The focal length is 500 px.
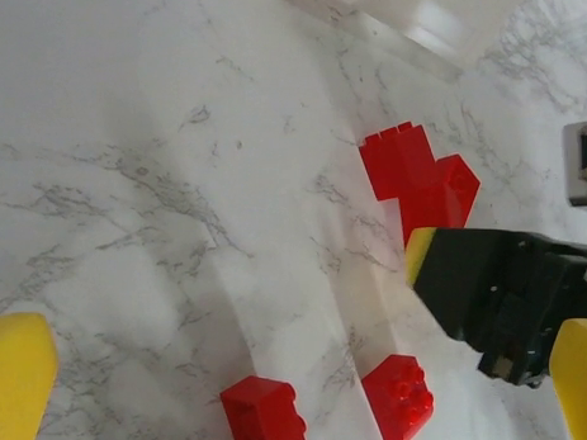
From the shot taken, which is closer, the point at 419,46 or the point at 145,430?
the point at 145,430

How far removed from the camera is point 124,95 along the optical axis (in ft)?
0.766

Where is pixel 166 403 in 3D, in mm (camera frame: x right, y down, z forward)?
(-57, 82, 228)

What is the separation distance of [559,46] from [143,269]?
21.34 inches

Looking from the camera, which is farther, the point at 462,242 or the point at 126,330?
the point at 462,242

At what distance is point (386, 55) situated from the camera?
357 mm

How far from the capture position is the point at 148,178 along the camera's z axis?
0.773 feet

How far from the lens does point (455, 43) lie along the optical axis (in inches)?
13.87

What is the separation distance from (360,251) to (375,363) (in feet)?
0.224

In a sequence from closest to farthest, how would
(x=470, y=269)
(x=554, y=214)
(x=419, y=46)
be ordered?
(x=470, y=269)
(x=419, y=46)
(x=554, y=214)

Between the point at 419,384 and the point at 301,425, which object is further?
the point at 419,384

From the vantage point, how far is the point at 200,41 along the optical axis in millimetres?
263

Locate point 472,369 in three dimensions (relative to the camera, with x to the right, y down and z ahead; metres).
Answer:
(0.130, 0.108, 0.366)

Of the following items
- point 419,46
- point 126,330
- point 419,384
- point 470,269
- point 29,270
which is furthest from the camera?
point 419,46

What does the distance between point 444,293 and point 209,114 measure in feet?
0.499

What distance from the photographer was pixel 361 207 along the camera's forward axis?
32.0 centimetres

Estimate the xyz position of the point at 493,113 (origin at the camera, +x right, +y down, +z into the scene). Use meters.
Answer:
(0.181, -0.096, 0.440)

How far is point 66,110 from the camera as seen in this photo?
0.217 meters

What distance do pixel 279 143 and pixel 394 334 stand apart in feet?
0.467

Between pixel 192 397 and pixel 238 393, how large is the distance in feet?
0.071

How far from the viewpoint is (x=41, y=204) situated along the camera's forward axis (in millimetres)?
206

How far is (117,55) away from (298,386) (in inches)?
7.60

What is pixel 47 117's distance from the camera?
8.31 inches
